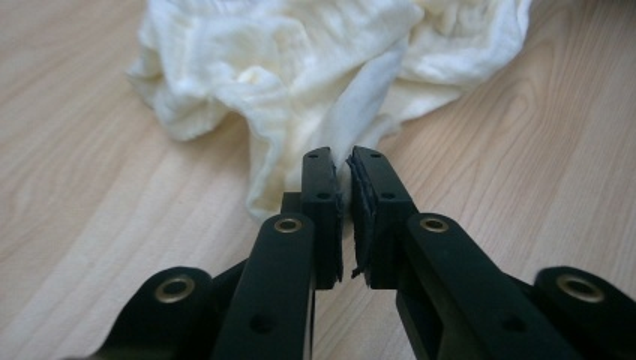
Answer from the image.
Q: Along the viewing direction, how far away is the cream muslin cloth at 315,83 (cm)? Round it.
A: 14 centimetres
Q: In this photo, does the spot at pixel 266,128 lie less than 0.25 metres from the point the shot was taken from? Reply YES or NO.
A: YES
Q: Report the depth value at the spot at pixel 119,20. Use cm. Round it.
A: 19 centimetres
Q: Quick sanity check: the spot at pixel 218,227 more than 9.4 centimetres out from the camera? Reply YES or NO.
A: YES
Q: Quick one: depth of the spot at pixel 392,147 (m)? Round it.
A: 0.16 metres
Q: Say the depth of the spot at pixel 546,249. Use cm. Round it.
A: 14 centimetres
